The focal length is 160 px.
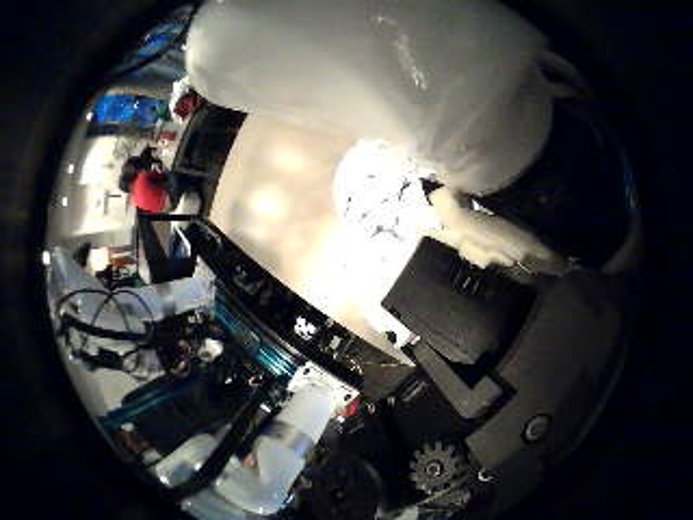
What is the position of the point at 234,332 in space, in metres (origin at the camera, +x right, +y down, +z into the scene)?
(-0.321, 0.224, 0.391)

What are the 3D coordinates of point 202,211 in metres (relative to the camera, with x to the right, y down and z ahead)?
(-1.594, -0.490, 1.416)

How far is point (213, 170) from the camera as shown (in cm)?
130.7

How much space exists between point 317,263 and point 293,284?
0.082 m

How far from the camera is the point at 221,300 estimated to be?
0.390 m

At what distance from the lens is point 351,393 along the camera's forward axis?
28.0cm

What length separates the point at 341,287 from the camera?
0.327m

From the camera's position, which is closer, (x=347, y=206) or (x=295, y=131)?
(x=347, y=206)

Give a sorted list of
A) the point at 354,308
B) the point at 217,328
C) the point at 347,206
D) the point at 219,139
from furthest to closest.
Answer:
the point at 219,139 → the point at 217,328 → the point at 354,308 → the point at 347,206

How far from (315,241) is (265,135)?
0.344 meters

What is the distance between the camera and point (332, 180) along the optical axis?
1.029 feet

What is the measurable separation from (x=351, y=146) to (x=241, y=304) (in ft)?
1.475

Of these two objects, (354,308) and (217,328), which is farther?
(217,328)

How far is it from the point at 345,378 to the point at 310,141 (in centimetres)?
52.7

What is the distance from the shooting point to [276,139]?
1.148 ft

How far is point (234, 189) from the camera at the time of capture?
0.408 m

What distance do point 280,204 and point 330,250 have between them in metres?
0.164

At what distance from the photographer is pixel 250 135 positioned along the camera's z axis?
1.243 feet

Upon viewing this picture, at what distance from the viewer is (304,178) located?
1.093 ft

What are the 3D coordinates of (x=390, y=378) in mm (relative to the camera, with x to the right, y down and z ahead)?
(347, 947, 1054)

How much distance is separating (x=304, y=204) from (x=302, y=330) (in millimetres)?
291

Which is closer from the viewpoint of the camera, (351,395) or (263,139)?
(351,395)

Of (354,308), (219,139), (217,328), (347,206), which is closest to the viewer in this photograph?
(347,206)
